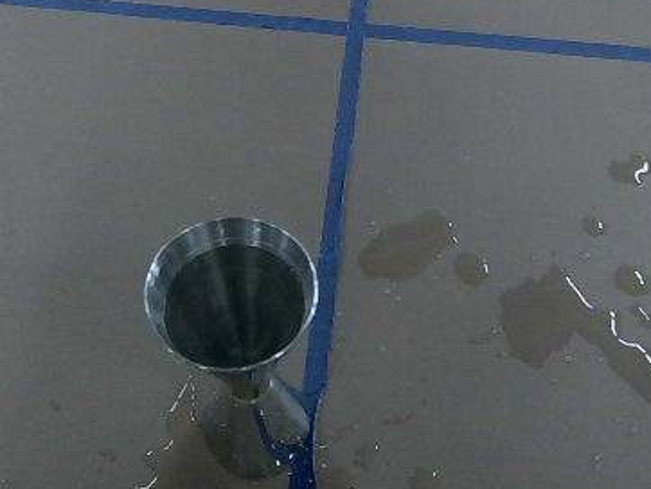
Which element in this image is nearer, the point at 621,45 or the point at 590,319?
the point at 590,319

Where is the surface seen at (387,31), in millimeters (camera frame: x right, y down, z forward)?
(33, -113, 435)

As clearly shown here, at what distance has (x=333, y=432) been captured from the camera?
0.332 metres

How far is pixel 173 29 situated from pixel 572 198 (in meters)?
0.221

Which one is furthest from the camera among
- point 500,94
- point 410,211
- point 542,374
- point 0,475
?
point 500,94

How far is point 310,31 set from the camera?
43.5cm

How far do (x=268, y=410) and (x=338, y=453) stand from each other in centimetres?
3.2

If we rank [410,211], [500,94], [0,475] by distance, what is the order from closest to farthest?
[0,475] < [410,211] < [500,94]

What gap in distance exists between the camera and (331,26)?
437 mm

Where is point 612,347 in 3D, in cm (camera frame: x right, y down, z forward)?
(11.9, 4.3, 35.0)

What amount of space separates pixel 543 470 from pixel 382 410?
6.5 centimetres

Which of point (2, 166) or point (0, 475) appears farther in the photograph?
point (2, 166)

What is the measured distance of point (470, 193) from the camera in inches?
15.21

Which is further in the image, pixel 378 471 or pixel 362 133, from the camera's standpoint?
pixel 362 133

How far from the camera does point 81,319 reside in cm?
35.4

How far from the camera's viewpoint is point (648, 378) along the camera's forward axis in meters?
0.344

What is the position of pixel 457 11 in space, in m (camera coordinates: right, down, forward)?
(0.071, -0.126, 0.443)

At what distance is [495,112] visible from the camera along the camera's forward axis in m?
0.410

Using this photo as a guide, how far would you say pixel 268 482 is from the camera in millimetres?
323

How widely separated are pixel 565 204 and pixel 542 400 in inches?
3.75

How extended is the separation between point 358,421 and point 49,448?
4.70 inches

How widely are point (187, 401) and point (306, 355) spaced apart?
5.1 cm

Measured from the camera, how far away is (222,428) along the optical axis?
0.332 meters
